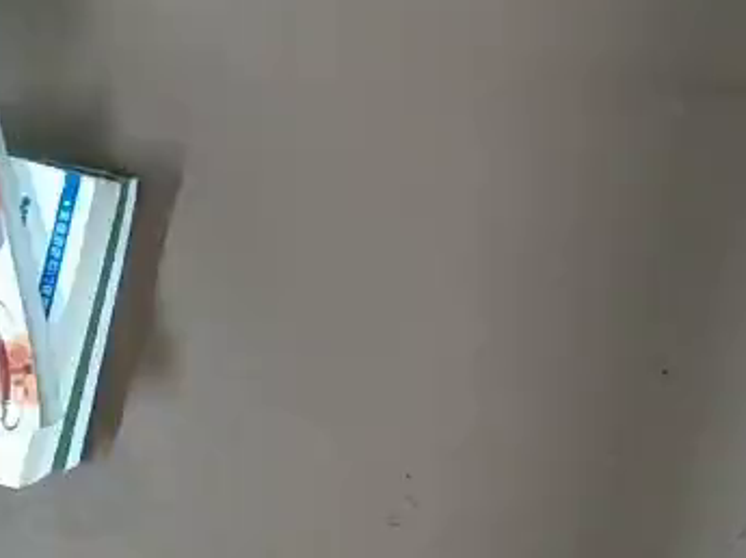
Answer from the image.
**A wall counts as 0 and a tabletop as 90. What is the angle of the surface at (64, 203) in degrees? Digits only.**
88

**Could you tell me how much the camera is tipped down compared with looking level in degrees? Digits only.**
85

